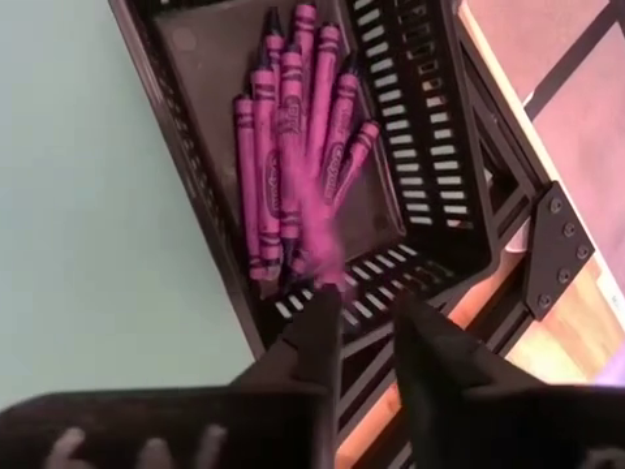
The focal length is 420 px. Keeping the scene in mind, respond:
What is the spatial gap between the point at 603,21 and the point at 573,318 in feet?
3.899

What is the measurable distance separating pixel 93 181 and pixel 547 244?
0.233m

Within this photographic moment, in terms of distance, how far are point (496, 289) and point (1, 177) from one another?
24.4cm

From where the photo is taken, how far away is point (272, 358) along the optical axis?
0.068 meters

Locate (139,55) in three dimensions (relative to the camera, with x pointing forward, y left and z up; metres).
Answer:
(0.123, 0.050, 0.052)

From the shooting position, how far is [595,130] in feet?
3.723

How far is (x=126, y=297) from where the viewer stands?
18.6 centimetres

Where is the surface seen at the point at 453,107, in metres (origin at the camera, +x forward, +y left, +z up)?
(0.170, -0.058, 0.052)

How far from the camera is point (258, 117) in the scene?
0.181 m

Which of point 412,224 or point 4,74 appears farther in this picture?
point 412,224

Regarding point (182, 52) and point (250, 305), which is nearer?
point (250, 305)

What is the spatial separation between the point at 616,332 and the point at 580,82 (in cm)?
104.9

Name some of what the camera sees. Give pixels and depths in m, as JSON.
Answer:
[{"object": "black lattice bin", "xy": [430, 155], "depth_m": 0.189}, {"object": "blurred purple crayon", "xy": [323, 248], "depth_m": 0.197}]

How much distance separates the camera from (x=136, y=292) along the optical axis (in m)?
0.187

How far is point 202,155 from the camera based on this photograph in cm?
18.4

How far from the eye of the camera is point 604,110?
1.139m

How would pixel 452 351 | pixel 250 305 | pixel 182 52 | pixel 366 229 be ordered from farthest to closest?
pixel 366 229 → pixel 182 52 → pixel 250 305 → pixel 452 351

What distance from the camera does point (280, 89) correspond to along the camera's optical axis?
7.24 inches
